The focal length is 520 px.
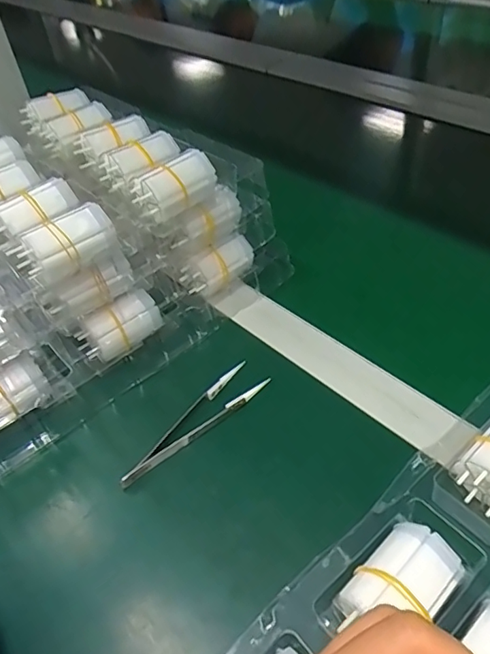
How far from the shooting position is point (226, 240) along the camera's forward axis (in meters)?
0.44

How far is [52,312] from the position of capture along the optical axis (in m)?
0.37

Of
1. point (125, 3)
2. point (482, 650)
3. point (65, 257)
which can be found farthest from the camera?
point (125, 3)

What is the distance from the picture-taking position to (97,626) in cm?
45.1

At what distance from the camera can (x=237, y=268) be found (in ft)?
1.49

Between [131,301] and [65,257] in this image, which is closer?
[65,257]

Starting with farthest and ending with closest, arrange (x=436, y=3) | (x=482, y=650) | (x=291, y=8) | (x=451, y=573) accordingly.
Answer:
1. (x=291, y=8)
2. (x=436, y=3)
3. (x=451, y=573)
4. (x=482, y=650)

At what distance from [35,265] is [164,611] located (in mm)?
333

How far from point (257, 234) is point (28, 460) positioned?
249 millimetres

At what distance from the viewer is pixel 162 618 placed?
46.7 centimetres

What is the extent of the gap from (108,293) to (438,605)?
292mm

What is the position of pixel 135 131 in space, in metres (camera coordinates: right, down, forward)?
(-0.095, -0.169, 0.446)

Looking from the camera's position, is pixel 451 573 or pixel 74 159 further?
pixel 74 159

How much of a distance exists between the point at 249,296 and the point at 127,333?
110mm

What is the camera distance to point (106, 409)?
0.39 m

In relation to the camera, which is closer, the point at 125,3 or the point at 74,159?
the point at 74,159

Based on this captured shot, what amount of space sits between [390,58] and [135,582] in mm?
1768

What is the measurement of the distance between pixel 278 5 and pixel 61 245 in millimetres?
1417

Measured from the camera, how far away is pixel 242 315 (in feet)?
1.45

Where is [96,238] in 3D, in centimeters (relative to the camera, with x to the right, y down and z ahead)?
(-10.1, -6.0, 35.0)

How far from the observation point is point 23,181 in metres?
0.41

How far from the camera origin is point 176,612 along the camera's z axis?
0.47 metres

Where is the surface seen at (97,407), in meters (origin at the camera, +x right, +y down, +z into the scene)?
(-0.109, 0.060, 0.381)
